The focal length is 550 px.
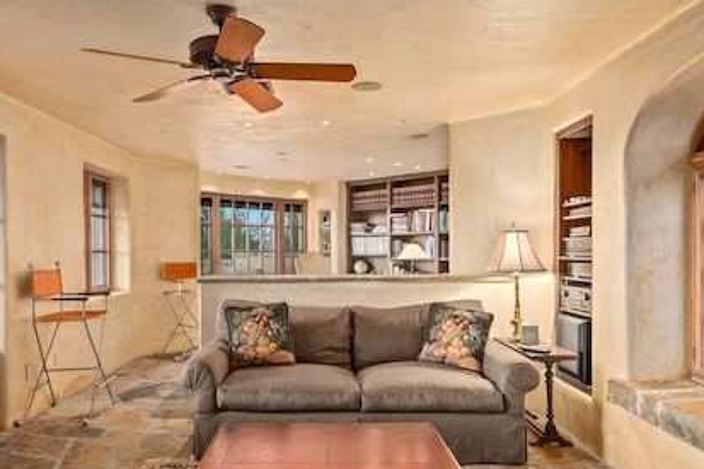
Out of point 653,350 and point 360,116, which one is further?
point 360,116

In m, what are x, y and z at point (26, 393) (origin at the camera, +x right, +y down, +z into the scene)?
(-2.53, 1.23, 3.96)

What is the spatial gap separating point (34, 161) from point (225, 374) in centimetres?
242

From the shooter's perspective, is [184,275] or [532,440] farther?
[184,275]

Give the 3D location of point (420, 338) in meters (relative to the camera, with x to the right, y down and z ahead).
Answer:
(0.48, 0.75, 3.97)

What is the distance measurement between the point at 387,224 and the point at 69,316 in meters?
5.09

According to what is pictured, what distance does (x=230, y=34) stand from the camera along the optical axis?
2263 millimetres

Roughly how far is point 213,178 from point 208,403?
17.3ft

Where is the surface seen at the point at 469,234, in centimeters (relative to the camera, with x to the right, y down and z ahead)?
(102, 1, 498)

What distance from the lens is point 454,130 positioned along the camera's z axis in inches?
201

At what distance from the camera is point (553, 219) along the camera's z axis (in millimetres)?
4412

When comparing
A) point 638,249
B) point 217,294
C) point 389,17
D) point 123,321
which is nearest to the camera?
point 389,17

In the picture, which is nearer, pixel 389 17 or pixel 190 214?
pixel 389 17

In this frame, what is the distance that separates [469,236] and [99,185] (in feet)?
13.1

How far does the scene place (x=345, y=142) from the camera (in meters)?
5.93

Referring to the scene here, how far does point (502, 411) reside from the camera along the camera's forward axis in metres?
3.32

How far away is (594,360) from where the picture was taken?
3.65 meters

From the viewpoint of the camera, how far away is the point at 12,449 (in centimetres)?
331

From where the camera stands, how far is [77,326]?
15.8 feet

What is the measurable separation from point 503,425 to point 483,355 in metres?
0.50

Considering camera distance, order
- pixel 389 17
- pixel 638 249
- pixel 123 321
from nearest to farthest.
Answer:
pixel 389 17
pixel 638 249
pixel 123 321

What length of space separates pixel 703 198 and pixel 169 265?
525 centimetres

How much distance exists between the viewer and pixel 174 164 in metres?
6.77
